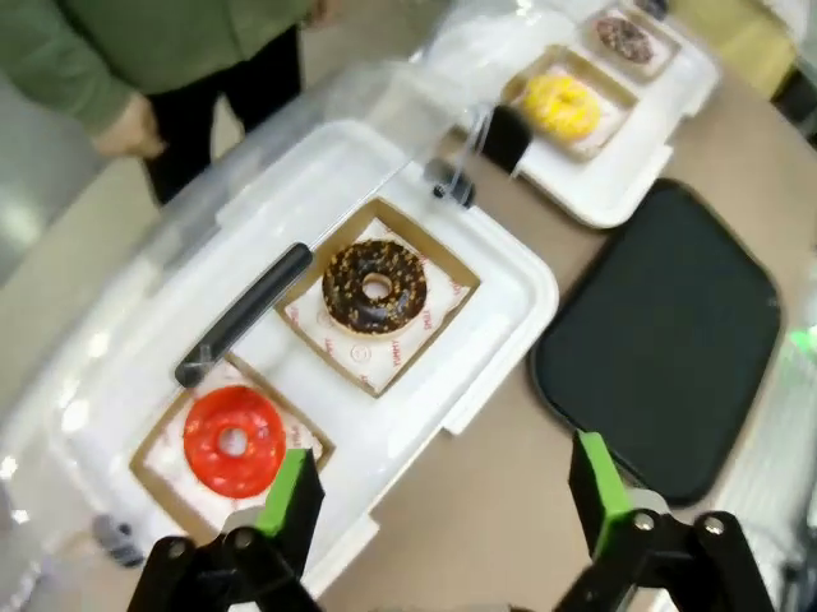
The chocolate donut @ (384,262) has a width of 0.090 metres.
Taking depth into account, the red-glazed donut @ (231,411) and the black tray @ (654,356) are 0.412 metres apart.
